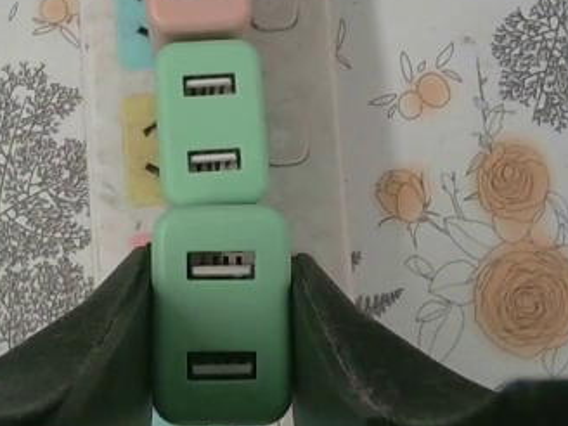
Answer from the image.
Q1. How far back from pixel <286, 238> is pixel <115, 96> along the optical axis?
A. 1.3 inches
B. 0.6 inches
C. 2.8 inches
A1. C. 2.8 inches

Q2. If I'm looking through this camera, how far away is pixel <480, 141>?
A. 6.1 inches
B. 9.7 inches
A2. B. 9.7 inches

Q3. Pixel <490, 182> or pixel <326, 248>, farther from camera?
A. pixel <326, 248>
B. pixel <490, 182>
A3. B. pixel <490, 182>

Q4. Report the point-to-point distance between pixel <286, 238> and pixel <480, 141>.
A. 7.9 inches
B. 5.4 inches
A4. B. 5.4 inches

